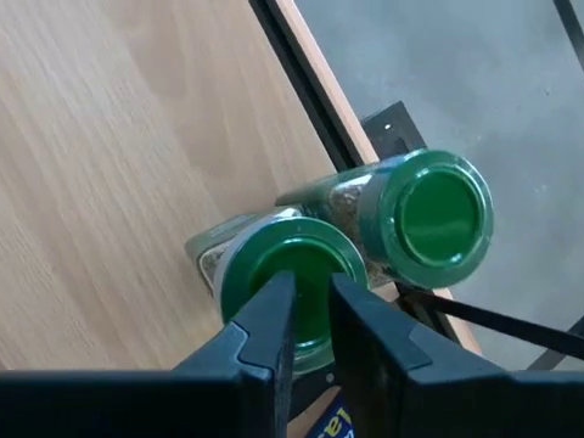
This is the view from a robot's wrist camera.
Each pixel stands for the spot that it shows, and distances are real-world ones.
Measure how far the point at x=490, y=151 and the point at x=229, y=106 are from each other.
Approximately 134 cm.
The point at x=490, y=151 — depth?
Approximately 134 cm.
Tell me the distance from the camera to the point at x=301, y=386.
Approximately 23 cm.
how far past the point at x=229, y=106 is the point at x=371, y=22, depth-wise
Approximately 98 cm.
depth from camera for the point at x=26, y=236
Approximately 18 cm.
